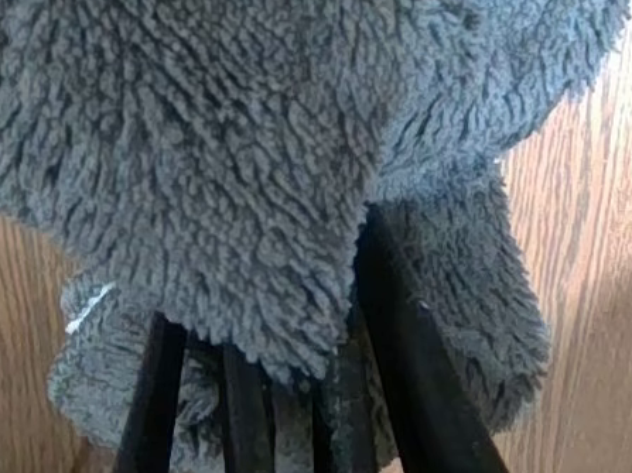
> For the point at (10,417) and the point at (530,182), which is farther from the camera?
the point at (10,417)
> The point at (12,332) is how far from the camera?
roughly 20.3 inches
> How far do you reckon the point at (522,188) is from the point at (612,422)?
roughly 5.3 inches
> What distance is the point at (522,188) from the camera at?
roughly 16.9 inches
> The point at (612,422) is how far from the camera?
roughly 18.7 inches
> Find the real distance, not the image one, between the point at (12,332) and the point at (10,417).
roughly 2.4 inches
